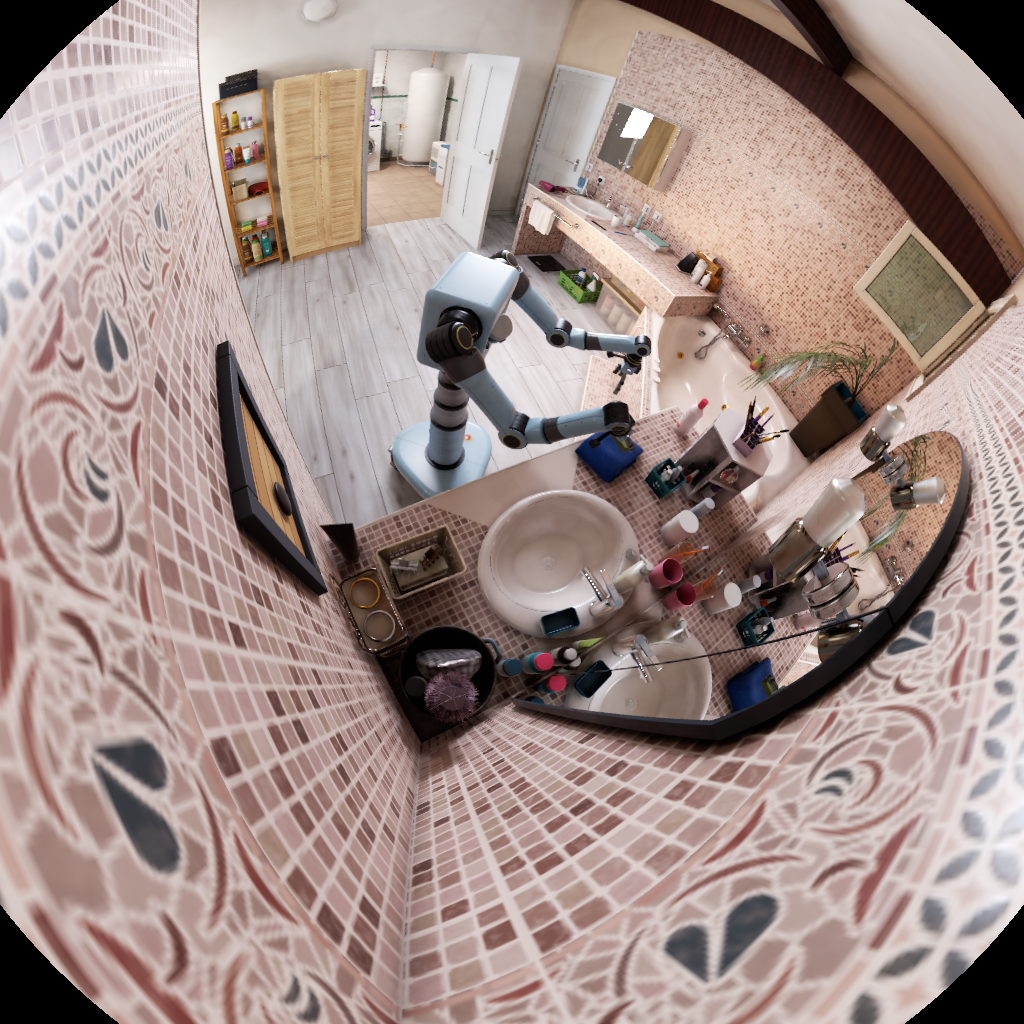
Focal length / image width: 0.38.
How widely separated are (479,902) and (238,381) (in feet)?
1.810

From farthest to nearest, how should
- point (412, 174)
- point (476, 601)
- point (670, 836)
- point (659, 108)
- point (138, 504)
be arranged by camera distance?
point (412, 174)
point (659, 108)
point (476, 601)
point (670, 836)
point (138, 504)

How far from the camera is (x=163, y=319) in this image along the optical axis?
7.14 inches

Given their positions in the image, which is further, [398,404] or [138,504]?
[398,404]

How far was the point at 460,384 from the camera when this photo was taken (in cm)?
99.6

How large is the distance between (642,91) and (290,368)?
3542 millimetres

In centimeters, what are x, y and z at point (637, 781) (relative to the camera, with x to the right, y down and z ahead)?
(8.9, 19.1, 22.0)

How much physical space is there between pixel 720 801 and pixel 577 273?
154.24 inches

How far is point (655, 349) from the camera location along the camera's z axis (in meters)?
2.066

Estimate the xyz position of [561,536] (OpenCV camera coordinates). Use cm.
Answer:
(16.6, 8.2, 129.3)

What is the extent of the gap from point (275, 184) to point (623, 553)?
4056 mm

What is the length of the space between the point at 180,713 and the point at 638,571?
105.6cm

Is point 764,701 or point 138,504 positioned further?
point 764,701

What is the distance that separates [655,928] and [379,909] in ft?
0.499

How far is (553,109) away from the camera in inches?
94.59

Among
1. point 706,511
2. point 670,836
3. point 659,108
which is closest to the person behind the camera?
point 670,836

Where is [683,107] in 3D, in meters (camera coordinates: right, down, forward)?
(1.270, -2.995, 1.536)

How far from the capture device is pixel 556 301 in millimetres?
3039

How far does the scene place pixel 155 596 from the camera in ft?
0.373

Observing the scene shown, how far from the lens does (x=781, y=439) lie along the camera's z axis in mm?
2110

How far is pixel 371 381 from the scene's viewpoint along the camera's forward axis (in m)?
2.274

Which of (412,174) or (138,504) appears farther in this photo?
(412,174)

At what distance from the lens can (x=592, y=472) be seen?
1301mm
